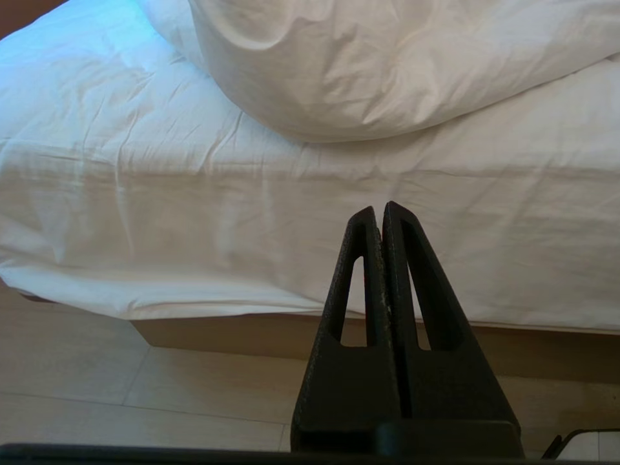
> how far away is pixel 317,260 from the camera in this shot
a: 96.9 centimeters
b: 50.4 centimeters
b
> Say whether pixel 186,64 sits closer to the lens than pixel 262,361 does.
a: No
b: Yes
b
> Can you tell me which is farther away, pixel 606,238 or pixel 299,71?
a: pixel 299,71
b: pixel 606,238
b
> Who's closer to the camera, pixel 223,155 or pixel 170,358?
a: pixel 170,358
b: pixel 223,155
b
> Pixel 606,238 to pixel 223,155, how far?
a: 39.7 centimeters
b: 9.2 centimeters
c: 19.1 centimeters
a
> Using depth, how far is pixel 262,361 from pixel 299,71?
a: 65.6 centimeters
b: 98.4 centimeters
a
